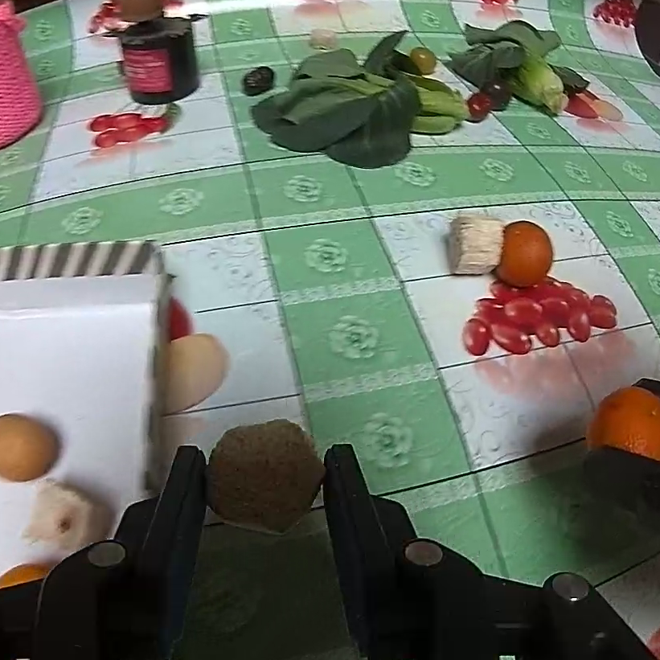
Sweeping a vertical line from the image's left edge toward its right, would it reach the dark jar before the brown rough fruit located at 261,474?
Answer: yes
A tight bounding box around the brown rough fruit located at 261,474 must grow to also include the dark jar. Which side edge has to be pushed outward, the right or left one?
Answer: left
With depth measured from the camera, does `depth(the bok choy) < depth(the brown rough fruit located at 261,474)` hold?
Answer: no
If this photo were flipped left to right, which half would the bok choy appear in, right or left?
Answer: left
To move the bok choy toward the frame edge it is already nearest, should the wrist yaw right or left?
Answer: left
